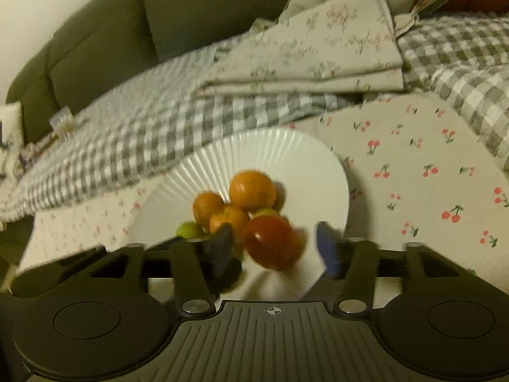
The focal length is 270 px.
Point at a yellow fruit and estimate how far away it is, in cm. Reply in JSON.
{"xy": [251, 190], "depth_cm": 22.6}
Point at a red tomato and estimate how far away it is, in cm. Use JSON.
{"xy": [273, 245], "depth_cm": 17.7}
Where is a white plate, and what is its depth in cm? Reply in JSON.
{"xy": [295, 160], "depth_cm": 24.6}
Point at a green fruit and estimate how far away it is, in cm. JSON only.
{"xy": [189, 230], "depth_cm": 22.1}
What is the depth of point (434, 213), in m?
0.17
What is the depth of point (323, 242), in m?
0.11
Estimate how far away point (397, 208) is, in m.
0.19
